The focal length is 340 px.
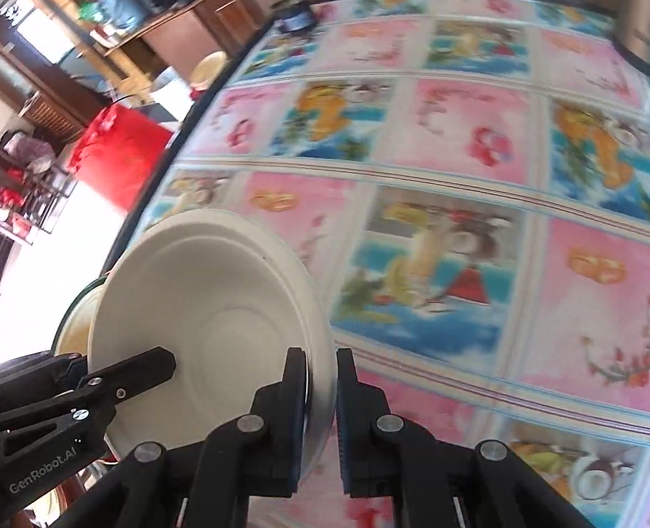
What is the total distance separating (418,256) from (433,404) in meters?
0.107

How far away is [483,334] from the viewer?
0.677 feet

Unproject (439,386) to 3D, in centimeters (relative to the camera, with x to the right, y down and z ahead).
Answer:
(7.6, 8.1, 20.4)

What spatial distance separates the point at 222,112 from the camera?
429 mm

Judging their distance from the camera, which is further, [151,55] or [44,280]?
[44,280]

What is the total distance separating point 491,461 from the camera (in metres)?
0.060

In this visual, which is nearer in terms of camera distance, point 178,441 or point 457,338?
point 178,441

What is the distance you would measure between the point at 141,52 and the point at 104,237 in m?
1.181

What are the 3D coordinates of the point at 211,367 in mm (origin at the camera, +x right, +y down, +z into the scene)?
(-59, 53, 163)

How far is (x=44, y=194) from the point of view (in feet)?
7.874

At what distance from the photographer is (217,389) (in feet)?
0.525

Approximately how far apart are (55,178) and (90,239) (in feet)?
5.246

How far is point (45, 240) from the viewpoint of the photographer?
89.22 inches

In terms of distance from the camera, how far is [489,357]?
0.199 metres

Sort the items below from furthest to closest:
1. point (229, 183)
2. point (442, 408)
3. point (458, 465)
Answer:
point (229, 183), point (442, 408), point (458, 465)

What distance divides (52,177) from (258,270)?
3.764 meters

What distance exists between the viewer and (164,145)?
0.698 metres

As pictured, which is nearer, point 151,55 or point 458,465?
point 458,465

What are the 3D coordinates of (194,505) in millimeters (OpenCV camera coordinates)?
(-24, 45, 48)

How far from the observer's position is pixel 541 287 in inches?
7.92

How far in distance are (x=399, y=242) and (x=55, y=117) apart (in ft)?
13.905

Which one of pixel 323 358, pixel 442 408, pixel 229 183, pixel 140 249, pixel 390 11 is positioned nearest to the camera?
pixel 323 358

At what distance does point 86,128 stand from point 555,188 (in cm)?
404.3
